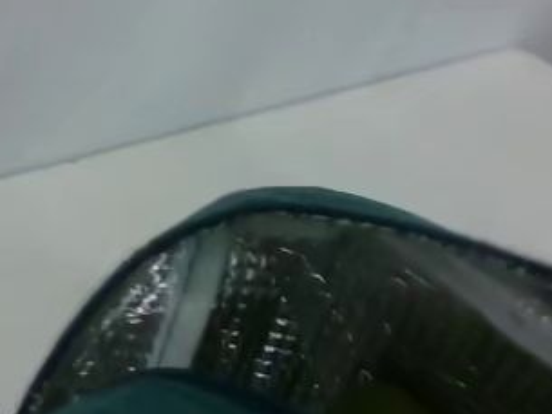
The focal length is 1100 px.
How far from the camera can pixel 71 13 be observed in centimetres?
49.2

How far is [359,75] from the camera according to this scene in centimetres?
75.7

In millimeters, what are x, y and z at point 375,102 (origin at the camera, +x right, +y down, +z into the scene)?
(67, -71, 770)

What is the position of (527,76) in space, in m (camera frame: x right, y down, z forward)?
(0.195, -0.101, 0.908)

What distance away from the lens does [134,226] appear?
54.8 cm

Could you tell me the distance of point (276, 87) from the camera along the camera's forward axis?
68.2 centimetres

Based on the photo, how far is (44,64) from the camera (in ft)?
1.641

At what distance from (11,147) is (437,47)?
1.298 feet

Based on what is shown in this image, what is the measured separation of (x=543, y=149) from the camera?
0.816 meters

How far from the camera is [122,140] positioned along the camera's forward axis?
59.1 centimetres

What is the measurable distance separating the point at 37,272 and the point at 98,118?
0.105m

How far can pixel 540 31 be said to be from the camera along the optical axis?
961 mm

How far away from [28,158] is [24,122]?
27 millimetres

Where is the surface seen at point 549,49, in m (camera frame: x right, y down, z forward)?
(0.234, -0.135, 1.008)

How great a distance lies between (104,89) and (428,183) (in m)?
0.245

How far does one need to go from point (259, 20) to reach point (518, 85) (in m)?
0.335

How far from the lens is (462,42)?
852 mm
